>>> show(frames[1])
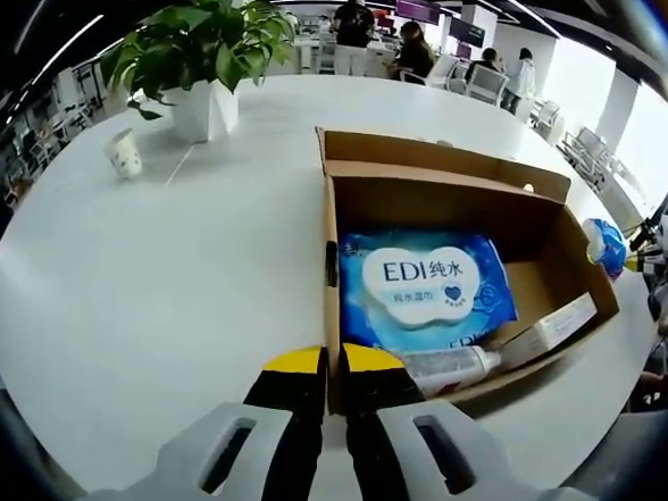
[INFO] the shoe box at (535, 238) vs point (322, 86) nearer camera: shoe box at (535, 238)
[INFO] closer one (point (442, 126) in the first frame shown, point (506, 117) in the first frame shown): point (442, 126) in the first frame shown
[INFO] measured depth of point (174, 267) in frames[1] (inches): 8.5
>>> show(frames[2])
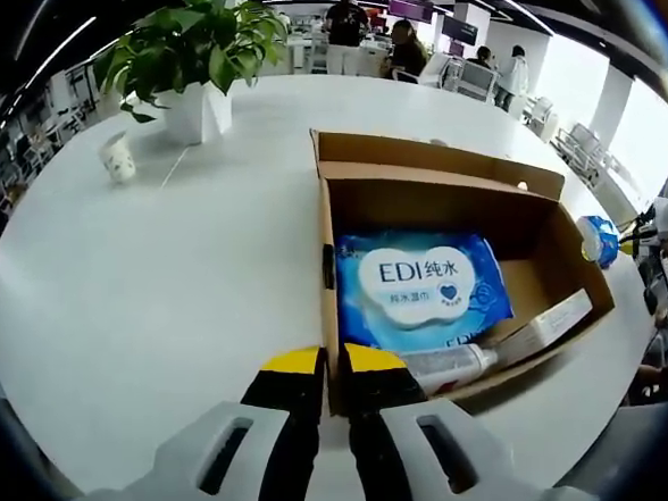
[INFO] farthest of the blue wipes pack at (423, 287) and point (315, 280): point (315, 280)
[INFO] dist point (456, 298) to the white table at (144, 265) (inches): 12.8
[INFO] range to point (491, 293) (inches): 7.2
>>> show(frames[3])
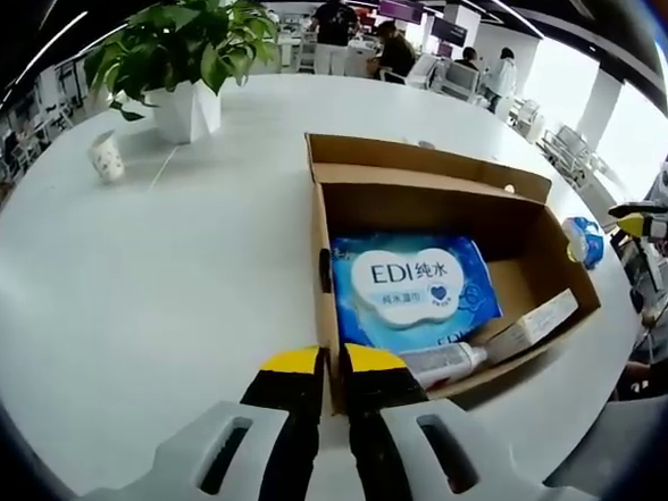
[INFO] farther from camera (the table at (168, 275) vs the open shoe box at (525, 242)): open shoe box
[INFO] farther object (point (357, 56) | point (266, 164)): point (357, 56)
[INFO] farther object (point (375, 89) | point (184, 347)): point (375, 89)
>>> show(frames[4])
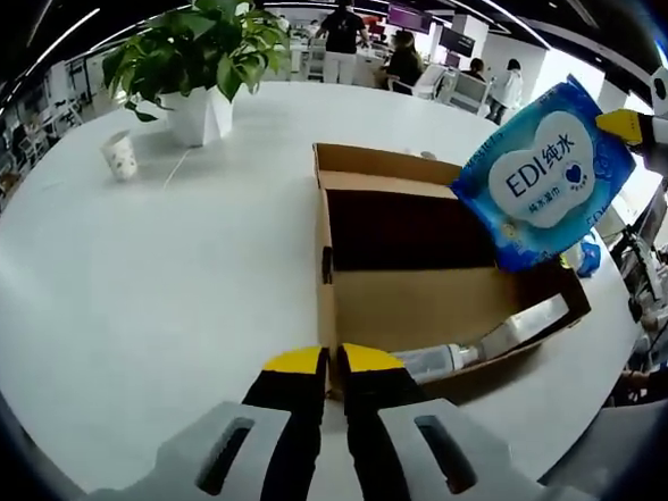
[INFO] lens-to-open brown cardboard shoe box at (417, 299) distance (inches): 9.4
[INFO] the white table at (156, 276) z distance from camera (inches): 8.6
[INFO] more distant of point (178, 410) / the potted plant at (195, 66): potted plant at (195, 66)
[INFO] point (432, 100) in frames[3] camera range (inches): 28.0
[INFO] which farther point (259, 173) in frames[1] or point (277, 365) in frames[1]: point (259, 173) in frames[1]
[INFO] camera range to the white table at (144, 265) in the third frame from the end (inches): 8.5
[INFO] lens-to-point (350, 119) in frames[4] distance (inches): 20.9
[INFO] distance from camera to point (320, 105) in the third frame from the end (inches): 19.9
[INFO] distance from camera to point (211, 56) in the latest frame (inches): 9.7
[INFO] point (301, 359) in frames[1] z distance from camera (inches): 3.6
